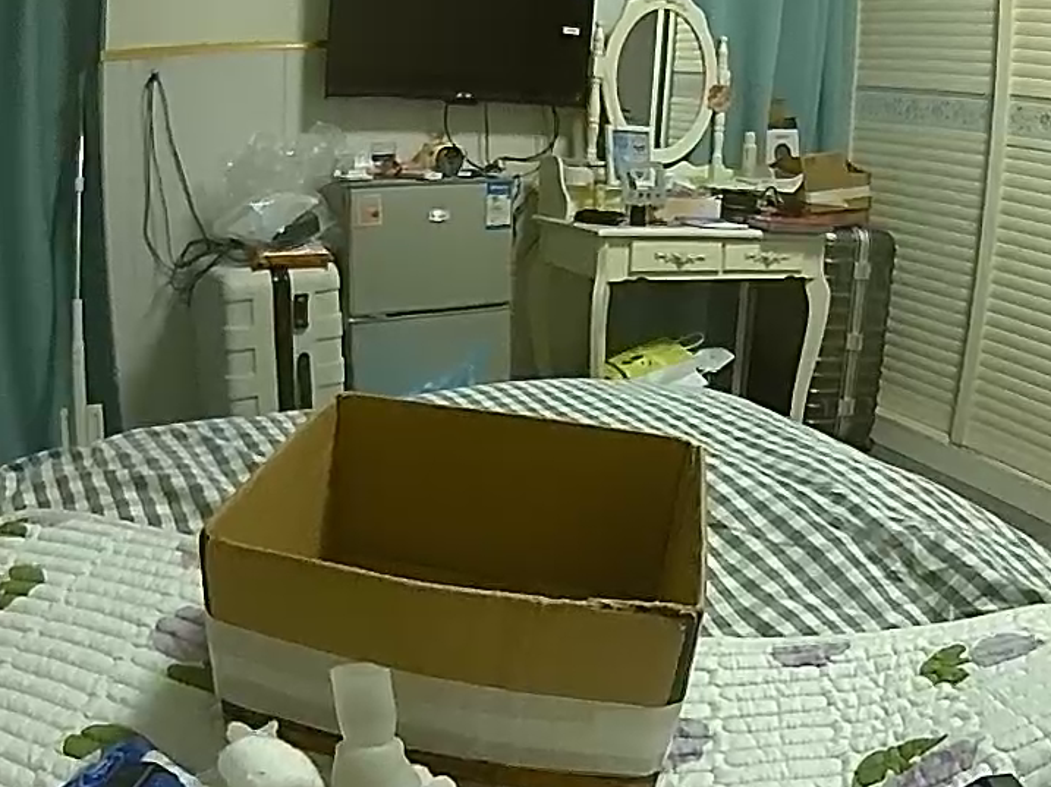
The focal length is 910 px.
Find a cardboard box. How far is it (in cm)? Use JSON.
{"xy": [519, 567], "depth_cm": 54.3}
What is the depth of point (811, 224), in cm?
229.2
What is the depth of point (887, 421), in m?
2.740
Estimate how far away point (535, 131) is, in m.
2.278
